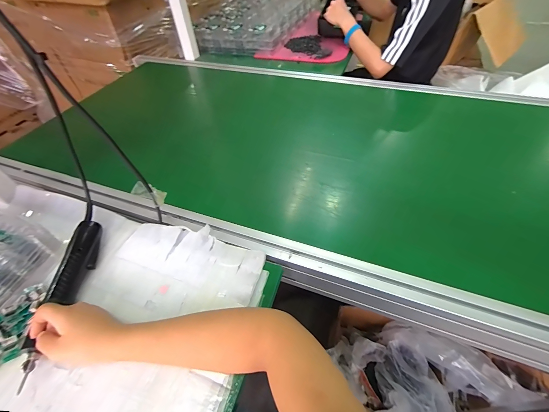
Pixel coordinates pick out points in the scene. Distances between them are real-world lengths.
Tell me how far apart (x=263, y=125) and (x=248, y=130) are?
0.246 ft

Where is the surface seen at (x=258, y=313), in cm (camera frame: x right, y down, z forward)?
(-2.0, 13.2, 32.5)

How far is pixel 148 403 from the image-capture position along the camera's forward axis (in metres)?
0.300

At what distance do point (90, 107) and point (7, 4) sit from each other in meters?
1.046

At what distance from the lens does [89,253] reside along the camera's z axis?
42.2 centimetres

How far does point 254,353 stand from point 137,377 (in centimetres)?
15.4

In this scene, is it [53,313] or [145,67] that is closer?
[53,313]

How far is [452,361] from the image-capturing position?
27.80 inches

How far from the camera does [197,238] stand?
442mm

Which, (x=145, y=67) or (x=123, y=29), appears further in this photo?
(x=123, y=29)

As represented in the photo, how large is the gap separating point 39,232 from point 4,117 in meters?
2.440

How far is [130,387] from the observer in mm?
313

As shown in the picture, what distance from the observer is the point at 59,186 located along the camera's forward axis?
1.994ft

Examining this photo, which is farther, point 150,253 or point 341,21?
point 341,21

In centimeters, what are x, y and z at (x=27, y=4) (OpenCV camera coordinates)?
(-127.8, -104.4, 136.0)

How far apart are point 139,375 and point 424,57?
48.70 inches

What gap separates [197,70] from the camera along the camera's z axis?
1.045 meters

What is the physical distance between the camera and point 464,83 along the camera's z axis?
1099mm

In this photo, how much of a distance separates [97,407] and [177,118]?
3.308 feet

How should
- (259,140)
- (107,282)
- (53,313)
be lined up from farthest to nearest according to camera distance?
1. (259,140)
2. (107,282)
3. (53,313)

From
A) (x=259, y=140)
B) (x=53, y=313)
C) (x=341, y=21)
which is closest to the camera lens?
(x=53, y=313)

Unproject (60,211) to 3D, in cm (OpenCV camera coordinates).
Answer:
(-41.3, 1.1, 50.9)

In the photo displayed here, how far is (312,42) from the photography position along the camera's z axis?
1.048 m
